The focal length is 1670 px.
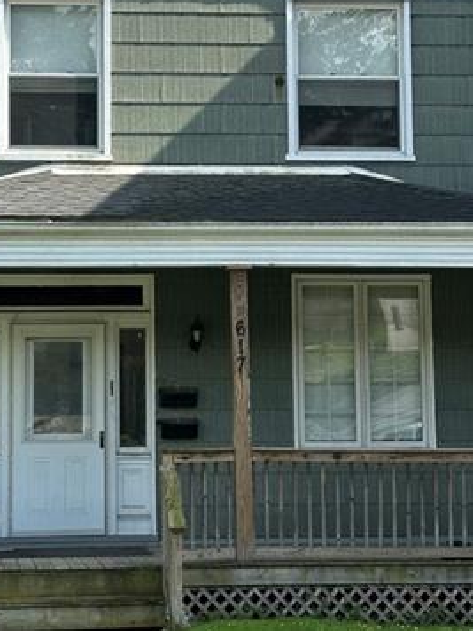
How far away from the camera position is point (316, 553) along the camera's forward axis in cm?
1357

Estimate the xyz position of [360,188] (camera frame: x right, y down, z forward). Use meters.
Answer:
(1.13, -1.15, 15.15)

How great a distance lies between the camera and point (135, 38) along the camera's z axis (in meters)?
15.6

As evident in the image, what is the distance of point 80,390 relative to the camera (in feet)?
50.9

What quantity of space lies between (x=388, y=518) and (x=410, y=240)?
9.19 feet

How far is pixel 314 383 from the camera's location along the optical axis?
51.3 ft

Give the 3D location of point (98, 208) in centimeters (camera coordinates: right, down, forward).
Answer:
(-116, -90, 1402)

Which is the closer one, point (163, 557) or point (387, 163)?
point (163, 557)

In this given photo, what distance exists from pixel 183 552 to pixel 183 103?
446 centimetres

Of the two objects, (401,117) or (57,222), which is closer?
(57,222)

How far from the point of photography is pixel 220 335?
50.7 feet

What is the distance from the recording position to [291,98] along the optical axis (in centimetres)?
1570

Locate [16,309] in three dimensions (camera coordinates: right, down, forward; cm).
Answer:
(-201, -6, 1531)

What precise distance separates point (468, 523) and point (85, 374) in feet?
12.3

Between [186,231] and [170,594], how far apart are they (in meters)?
2.87

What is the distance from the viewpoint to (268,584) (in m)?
13.5

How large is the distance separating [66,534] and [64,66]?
4315 millimetres

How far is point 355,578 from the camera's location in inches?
535

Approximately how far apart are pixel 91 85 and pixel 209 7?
1.35m

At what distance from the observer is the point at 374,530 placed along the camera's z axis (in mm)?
15252
